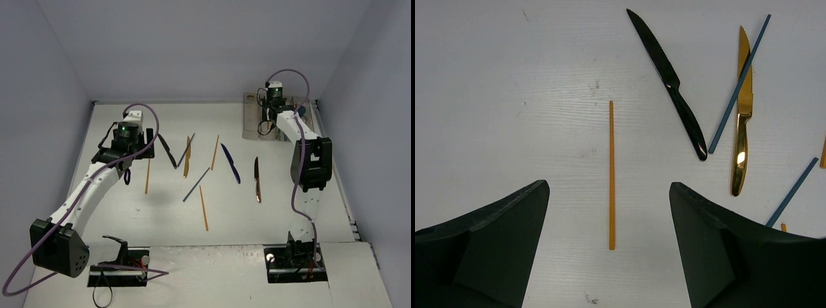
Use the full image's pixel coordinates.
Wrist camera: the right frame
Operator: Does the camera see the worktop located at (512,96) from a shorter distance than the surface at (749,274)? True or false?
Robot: False
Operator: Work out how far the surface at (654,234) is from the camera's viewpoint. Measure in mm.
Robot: 318 mm
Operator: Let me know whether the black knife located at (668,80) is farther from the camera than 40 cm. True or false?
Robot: False
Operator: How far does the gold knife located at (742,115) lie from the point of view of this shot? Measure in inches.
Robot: 12.4 in
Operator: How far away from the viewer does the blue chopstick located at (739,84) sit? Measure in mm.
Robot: 315 mm
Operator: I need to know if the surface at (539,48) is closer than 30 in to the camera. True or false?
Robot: True
